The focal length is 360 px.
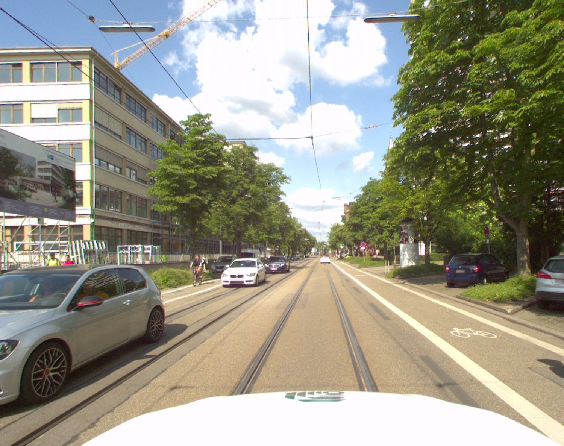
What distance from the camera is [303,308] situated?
1002cm

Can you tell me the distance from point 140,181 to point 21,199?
99.1ft

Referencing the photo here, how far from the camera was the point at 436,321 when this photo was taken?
782cm

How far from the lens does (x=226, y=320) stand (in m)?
8.53

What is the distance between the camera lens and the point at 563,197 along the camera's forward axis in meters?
16.6

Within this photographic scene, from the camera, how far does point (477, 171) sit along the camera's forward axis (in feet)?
56.9

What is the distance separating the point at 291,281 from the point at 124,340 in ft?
50.8

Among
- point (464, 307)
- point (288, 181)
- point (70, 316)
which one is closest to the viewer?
point (70, 316)

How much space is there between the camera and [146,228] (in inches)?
1870

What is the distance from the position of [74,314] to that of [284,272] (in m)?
27.1

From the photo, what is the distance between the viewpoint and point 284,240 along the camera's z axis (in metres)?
80.1

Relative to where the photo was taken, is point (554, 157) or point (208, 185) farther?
point (208, 185)

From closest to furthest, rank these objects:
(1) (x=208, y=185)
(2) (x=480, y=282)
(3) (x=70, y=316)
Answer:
(3) (x=70, y=316) < (2) (x=480, y=282) < (1) (x=208, y=185)

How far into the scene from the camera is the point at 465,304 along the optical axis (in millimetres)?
10519

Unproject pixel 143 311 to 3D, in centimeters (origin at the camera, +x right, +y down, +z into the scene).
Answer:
(-228, 147, 622)

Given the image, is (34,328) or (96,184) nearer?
(34,328)

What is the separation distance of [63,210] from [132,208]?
26201 mm

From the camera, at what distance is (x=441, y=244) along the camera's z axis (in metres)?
32.9

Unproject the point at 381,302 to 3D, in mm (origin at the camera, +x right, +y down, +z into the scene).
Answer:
(3185, 2475, 11128)

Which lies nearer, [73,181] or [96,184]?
[73,181]

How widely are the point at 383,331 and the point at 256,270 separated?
39.3ft

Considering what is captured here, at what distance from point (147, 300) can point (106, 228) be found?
36.4 m

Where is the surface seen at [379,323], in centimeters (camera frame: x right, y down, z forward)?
(215, 215, 767)
